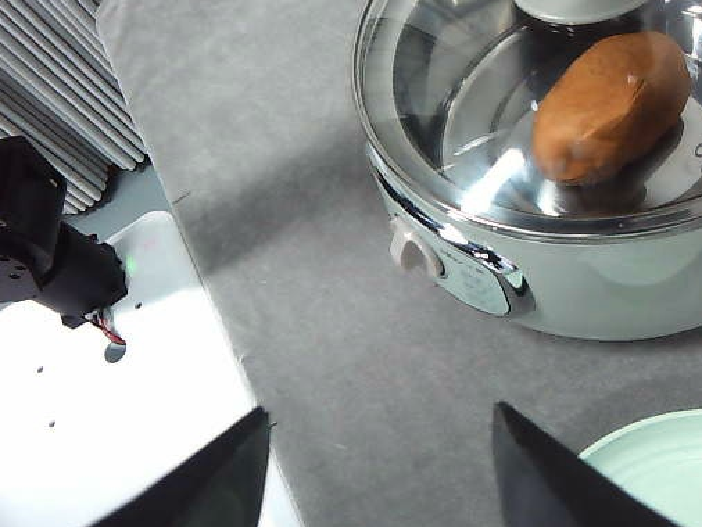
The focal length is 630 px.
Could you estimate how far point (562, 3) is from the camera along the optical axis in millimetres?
342

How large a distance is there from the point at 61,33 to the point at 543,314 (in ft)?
4.562

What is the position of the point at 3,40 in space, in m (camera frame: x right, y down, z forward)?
(-0.717, -0.460, 1.344)

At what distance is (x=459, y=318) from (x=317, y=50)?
284 mm

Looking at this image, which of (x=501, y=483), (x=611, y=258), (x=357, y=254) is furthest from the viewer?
(x=357, y=254)

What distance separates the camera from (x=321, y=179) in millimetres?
485

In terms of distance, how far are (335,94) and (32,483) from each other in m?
0.371

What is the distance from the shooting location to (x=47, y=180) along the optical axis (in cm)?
44.3

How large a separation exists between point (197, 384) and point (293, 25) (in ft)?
1.083

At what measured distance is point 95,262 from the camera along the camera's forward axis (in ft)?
1.596

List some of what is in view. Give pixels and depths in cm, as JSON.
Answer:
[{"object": "potato", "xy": [612, 104], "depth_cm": 30.1}, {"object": "plate", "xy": [698, 498], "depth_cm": 30.0}]

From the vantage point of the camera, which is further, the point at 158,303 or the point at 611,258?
the point at 158,303

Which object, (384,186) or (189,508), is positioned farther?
(384,186)

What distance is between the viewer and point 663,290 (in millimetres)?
273

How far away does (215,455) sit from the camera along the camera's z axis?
10.2 centimetres

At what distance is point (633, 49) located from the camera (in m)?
0.310

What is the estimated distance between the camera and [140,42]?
647 millimetres

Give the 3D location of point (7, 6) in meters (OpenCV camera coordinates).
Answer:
(-0.685, -0.515, 1.300)
